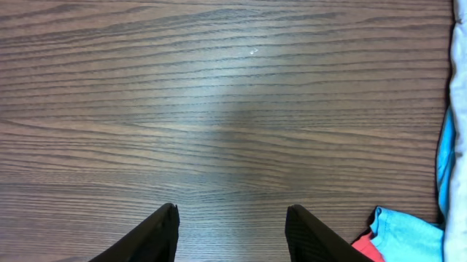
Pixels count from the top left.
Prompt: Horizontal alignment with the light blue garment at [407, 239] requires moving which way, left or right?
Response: Right.

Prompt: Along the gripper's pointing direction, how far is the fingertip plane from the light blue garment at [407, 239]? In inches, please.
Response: 4.6in.

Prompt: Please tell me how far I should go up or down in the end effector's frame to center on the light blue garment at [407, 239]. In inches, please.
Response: Down: 5.9in.

